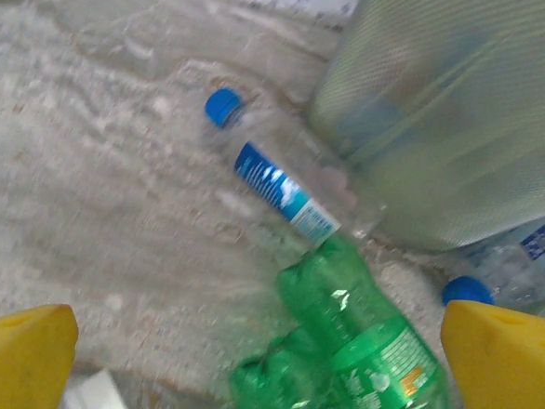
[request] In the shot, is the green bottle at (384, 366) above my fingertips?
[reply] No.
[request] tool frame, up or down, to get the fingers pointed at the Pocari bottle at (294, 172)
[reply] Down.
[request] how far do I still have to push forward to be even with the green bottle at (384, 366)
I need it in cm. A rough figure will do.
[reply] ~7 cm.
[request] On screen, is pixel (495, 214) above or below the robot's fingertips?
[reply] Above.
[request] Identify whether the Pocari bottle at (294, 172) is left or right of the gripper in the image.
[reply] Right.
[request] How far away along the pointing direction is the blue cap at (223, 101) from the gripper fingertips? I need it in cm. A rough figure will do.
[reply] ~23 cm.
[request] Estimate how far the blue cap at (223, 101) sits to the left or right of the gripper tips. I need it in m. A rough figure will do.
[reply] 0.03 m left.
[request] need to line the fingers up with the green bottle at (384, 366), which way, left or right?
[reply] Right.
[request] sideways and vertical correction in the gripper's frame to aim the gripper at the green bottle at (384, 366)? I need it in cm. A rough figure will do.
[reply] 7 cm right, 11 cm down.
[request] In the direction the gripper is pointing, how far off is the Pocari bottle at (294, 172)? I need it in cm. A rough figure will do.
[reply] ~17 cm.
